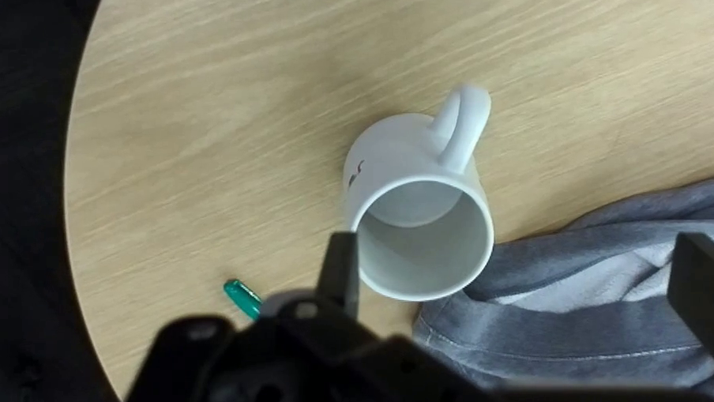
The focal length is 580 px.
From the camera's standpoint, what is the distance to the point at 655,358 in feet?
1.473

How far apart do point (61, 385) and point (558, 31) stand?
157.6cm

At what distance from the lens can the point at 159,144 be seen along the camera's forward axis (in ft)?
1.411

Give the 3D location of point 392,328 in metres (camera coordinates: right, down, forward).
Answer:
(0.031, 0.110, 0.503)

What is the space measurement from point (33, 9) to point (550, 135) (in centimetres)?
110.0

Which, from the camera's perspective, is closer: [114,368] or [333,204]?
[333,204]

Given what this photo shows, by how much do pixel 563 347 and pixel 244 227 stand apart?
0.276m

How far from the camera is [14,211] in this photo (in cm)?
133.8

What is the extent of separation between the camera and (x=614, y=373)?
45.3 cm

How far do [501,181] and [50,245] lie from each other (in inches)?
48.70

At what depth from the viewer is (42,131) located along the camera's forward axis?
1259mm

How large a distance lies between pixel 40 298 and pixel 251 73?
1.268 metres

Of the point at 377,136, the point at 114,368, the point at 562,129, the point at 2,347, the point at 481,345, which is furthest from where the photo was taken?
the point at 2,347

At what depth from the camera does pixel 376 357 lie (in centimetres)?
9.4

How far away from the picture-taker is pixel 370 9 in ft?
1.274

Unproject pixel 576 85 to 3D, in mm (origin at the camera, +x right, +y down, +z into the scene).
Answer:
(160, -84, 409)

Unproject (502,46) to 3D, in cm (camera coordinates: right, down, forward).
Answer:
(10.2, -10.8, 39.7)

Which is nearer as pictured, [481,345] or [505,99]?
[505,99]

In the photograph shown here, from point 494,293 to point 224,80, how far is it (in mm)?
263

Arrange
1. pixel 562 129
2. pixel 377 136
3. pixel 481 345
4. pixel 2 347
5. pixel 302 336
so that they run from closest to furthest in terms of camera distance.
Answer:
pixel 302 336 < pixel 377 136 < pixel 562 129 < pixel 481 345 < pixel 2 347

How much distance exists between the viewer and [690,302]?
5.64 inches

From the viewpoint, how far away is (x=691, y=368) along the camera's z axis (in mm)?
449
